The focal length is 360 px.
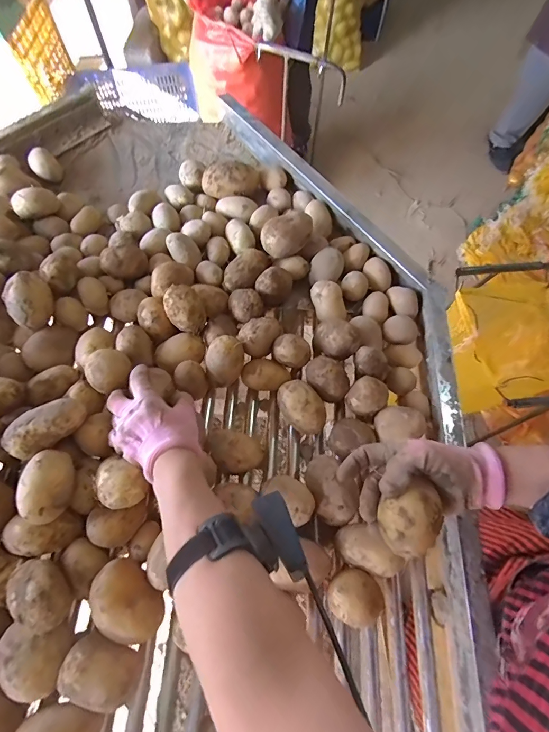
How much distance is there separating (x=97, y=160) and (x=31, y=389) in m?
0.483

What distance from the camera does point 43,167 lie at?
2.122 ft

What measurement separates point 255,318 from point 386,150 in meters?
1.946

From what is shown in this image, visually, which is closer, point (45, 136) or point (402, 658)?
point (402, 658)

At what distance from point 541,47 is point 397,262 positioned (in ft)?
5.150

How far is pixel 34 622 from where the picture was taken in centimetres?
34.8

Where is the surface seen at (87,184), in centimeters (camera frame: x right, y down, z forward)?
(-35.6, -34.4, 69.0)

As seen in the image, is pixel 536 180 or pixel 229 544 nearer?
pixel 229 544

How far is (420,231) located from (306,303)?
57.70 inches

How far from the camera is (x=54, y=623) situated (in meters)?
0.356

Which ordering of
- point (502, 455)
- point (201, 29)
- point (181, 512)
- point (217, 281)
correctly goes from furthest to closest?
1. point (201, 29)
2. point (217, 281)
3. point (502, 455)
4. point (181, 512)

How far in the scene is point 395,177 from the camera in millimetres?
1651

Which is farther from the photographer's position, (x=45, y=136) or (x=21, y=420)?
(x=45, y=136)

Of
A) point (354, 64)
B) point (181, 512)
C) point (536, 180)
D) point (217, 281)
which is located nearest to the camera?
point (181, 512)

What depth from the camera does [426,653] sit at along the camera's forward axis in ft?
1.324

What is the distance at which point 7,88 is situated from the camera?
1.624 metres

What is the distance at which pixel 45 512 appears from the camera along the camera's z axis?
377 mm

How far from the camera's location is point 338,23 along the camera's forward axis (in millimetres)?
1782

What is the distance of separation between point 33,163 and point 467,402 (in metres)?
1.310

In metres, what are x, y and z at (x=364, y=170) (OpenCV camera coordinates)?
(0.407, -0.883, 1.641)

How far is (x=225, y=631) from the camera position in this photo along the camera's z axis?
0.227 m

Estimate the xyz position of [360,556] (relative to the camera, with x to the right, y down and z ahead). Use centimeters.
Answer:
(9.5, 21.0, 40.1)

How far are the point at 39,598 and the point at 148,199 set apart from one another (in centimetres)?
57.7
